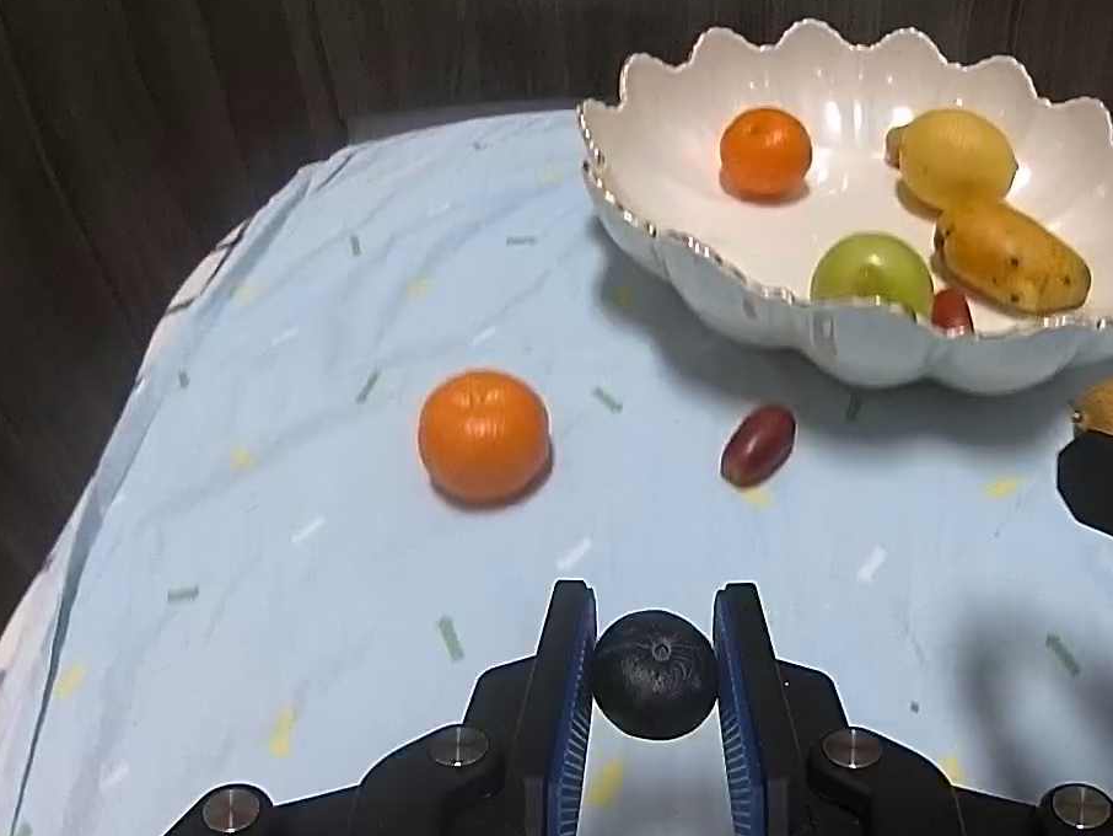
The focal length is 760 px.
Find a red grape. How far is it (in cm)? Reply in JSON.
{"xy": [758, 443], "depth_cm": 25.6}
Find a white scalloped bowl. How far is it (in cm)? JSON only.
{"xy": [663, 96], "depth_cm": 36.9}
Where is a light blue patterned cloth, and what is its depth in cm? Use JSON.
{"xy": [369, 563], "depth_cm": 23.7}
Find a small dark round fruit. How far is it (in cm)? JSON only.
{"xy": [654, 676], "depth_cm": 10.5}
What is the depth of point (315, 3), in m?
0.522
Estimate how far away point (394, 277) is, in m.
0.345
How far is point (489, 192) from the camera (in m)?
0.398
